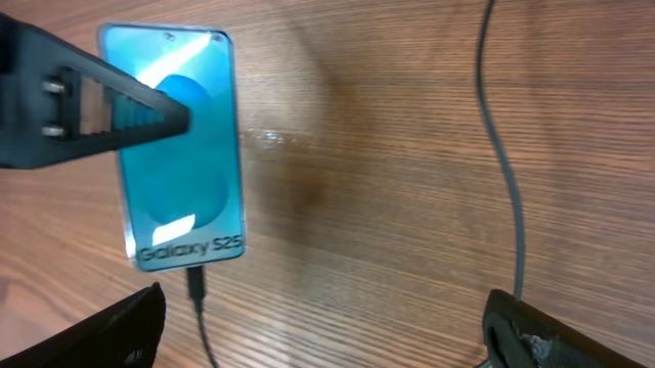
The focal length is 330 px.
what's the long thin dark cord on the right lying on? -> It's lying on a brown wood-grain surface.
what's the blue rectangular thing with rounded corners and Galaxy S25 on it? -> a phone
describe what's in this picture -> A blue phone labelled Galaxy S25 with a cable at its bottom end is by a black gripper jaw over a brown wood-grain surface, with another dark cable on the right.
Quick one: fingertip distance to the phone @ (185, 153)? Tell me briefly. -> The phone @ (185, 153) is located 5.5 inches from the end effector's fingertips.
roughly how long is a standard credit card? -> A standard credit card is about 8.6 cm long.
